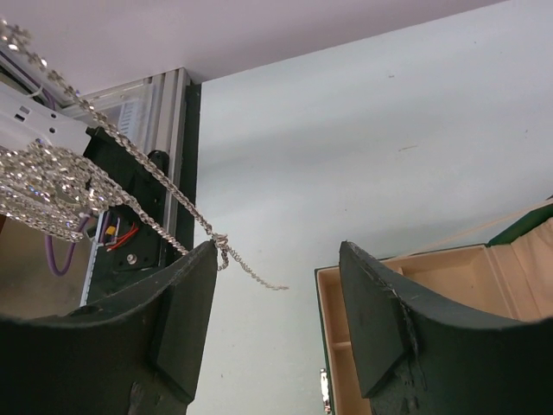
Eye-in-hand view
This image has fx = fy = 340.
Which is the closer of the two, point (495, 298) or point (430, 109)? point (495, 298)
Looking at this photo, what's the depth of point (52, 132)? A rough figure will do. 37 centimeters
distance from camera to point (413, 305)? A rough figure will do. 8 centimeters
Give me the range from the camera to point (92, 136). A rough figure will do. 40 centimeters
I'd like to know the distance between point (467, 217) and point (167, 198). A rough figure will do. 42 centimeters
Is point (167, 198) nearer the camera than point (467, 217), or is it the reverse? point (467, 217)
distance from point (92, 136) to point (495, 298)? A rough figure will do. 47 centimeters
